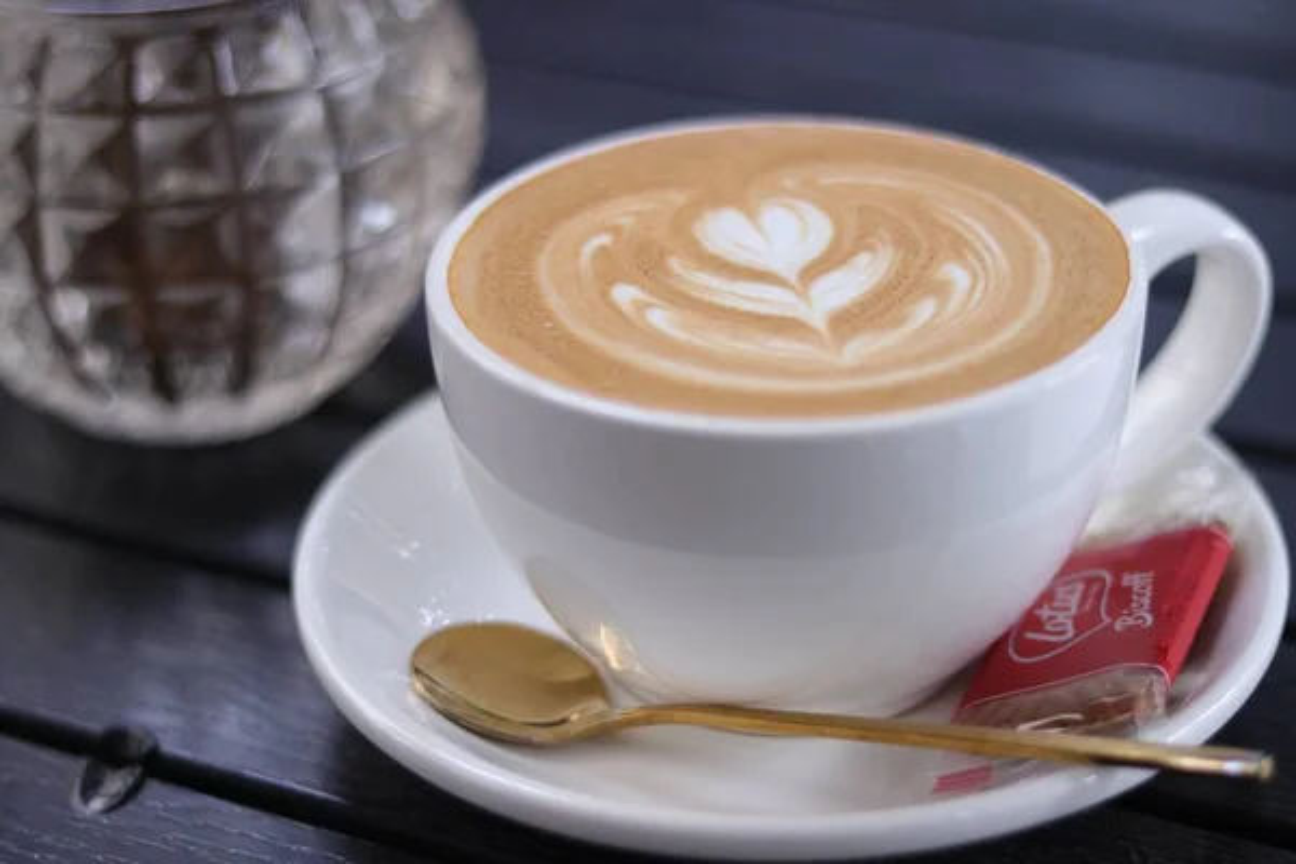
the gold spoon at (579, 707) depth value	37.5 cm
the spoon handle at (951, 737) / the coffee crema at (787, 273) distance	8.0 cm
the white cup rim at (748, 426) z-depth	33.1 cm
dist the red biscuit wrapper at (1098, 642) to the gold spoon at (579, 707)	8.1 cm
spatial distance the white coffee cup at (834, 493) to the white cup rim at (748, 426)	1.6 cm
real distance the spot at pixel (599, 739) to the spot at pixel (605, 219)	8.5 cm
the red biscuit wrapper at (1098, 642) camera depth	37.2 cm
